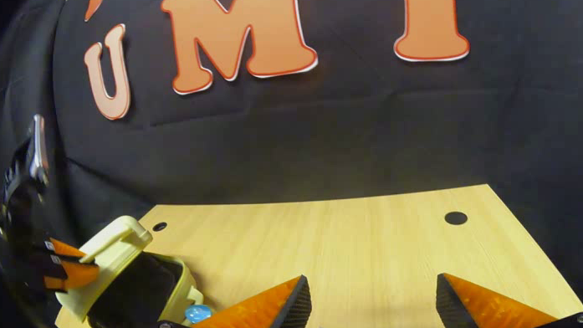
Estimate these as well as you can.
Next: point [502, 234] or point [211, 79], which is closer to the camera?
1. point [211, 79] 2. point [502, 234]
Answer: 2
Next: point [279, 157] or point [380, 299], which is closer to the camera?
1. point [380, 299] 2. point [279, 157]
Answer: 1
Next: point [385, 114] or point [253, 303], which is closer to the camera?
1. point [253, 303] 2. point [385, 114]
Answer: 1
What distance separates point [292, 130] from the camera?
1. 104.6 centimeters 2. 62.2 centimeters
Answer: 2
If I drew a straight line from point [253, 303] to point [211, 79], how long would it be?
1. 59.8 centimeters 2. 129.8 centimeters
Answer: 1
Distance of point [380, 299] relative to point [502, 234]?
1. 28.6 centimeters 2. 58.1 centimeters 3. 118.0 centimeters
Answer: 1
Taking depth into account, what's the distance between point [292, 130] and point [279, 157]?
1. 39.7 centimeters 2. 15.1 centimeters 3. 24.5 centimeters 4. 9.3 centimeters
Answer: 4
